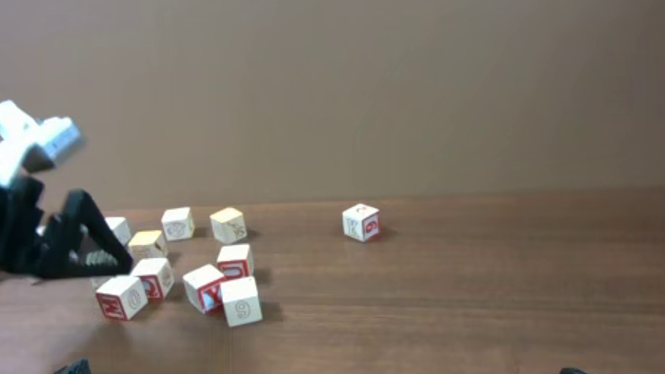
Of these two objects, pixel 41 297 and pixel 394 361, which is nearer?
pixel 394 361

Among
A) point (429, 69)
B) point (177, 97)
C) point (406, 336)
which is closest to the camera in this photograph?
point (406, 336)

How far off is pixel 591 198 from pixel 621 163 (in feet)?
0.193

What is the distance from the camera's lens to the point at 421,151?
0.610 metres

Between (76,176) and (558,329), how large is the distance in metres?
0.644

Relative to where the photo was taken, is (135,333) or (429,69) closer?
(135,333)

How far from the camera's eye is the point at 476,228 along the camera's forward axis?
53.5 centimetres

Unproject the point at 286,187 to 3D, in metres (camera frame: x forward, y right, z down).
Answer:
(0.652, -0.063, 0.001)

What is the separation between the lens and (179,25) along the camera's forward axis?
0.581 metres

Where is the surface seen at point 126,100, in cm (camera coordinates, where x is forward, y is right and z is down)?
(62.7, -27.1, -11.3)

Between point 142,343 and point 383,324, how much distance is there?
0.208 m

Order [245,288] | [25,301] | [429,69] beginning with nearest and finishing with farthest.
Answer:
[245,288]
[25,301]
[429,69]

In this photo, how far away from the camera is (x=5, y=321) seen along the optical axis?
450 millimetres

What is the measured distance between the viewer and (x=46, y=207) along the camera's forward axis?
709 mm

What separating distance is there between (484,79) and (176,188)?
431 mm

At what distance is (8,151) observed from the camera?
0.344 m

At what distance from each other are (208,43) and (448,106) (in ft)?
0.989

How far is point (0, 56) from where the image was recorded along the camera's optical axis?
24.49 inches

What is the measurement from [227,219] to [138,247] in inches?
4.03

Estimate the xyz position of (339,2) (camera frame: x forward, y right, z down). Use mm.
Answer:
(551, 7, -208)

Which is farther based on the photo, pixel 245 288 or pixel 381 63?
pixel 381 63

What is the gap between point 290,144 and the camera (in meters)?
0.627

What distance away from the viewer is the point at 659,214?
524mm
